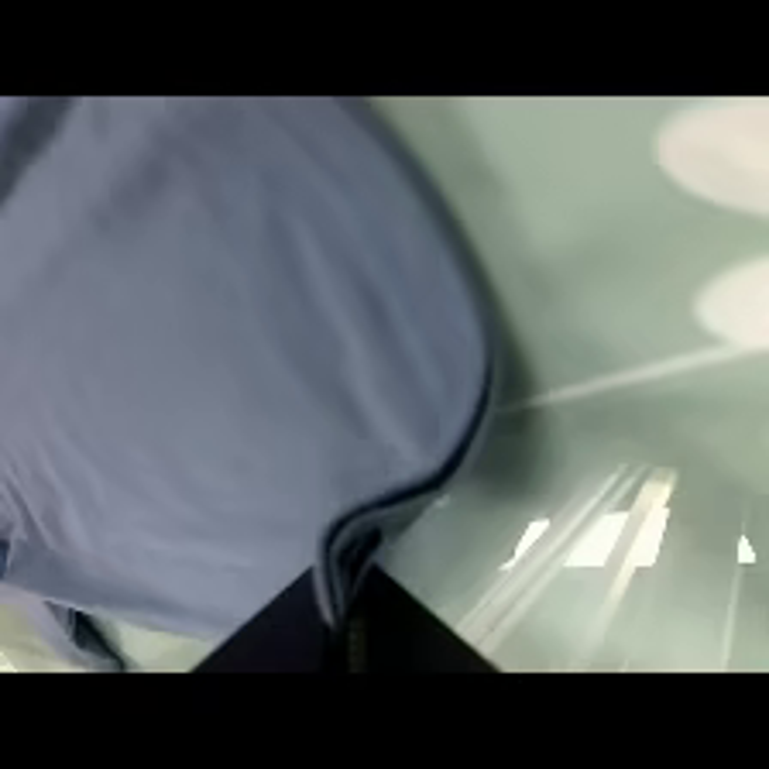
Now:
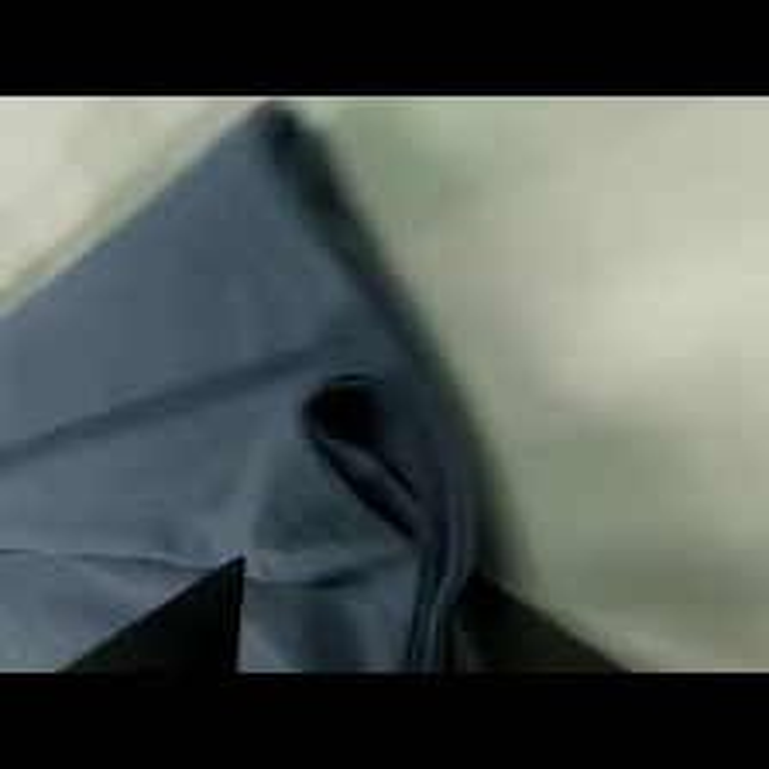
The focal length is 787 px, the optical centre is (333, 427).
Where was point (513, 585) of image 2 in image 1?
moved
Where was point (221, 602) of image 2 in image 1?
on the gripper
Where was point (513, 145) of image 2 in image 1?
out of view
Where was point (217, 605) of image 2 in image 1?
on the gripper
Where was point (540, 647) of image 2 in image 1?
on the gripper
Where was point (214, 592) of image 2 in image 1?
on the gripper
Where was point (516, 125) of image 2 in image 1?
out of view
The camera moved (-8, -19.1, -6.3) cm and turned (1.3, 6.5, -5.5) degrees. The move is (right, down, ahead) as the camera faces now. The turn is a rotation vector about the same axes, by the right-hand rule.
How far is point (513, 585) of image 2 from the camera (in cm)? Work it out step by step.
In image 1: it moved, so can't triangulate
Depth ~ 17.6 cm
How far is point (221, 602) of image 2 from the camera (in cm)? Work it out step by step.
In image 1: it moves with the camera, so can't triangulate
Depth ~ 16.6 cm
